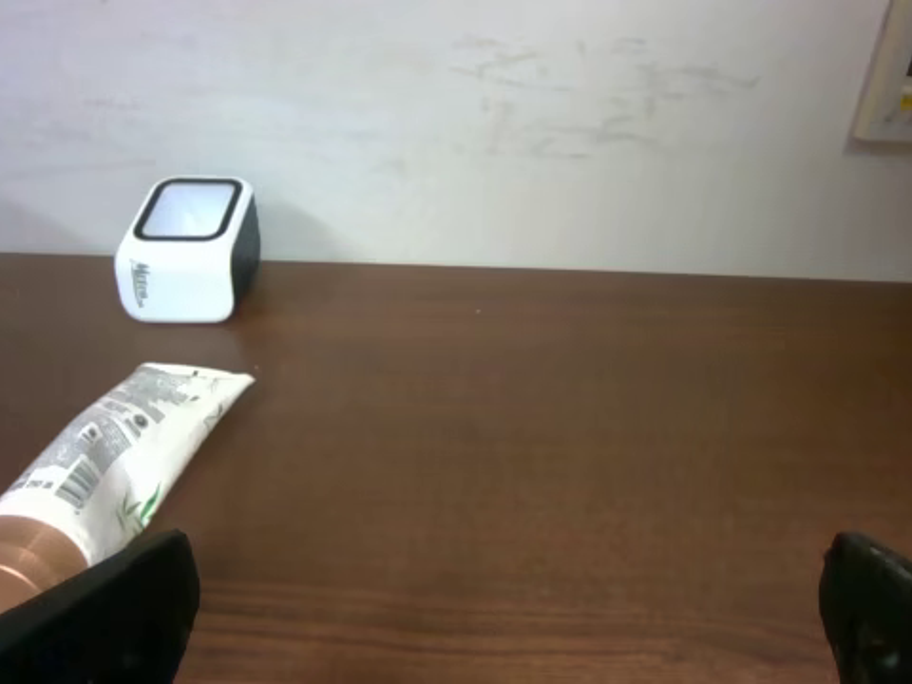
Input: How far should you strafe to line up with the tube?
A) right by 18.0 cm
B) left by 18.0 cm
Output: B
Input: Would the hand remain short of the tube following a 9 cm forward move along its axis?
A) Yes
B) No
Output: A
